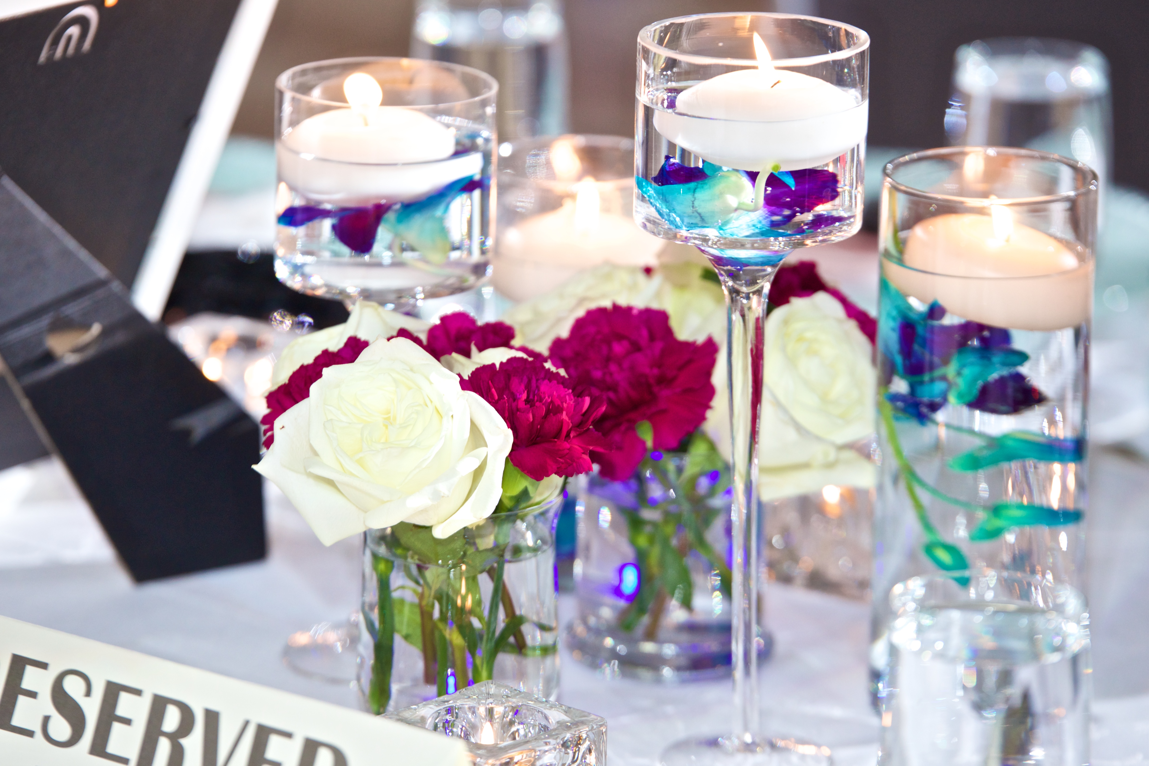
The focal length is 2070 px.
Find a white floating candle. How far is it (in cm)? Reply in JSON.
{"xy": [764, 118], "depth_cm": 74.1}
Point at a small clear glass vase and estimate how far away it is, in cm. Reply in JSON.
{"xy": [655, 572], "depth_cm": 92.0}
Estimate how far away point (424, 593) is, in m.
0.800
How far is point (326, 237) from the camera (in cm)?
87.1
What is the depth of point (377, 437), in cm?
75.2
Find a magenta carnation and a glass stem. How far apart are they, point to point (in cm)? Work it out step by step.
Magenta carnation: pixel (635, 380), depth ≈ 83.2 cm
Glass stem: pixel (746, 471), depth ≈ 82.0 cm
Difference in the image plane ≈ 5.6 cm
Depth difference = 83.2 - 82.0 = 1.2 cm
Distance = √(difference in the image plane² + depth difference²) = √(5.6² + 1.2²) = 5.7 cm
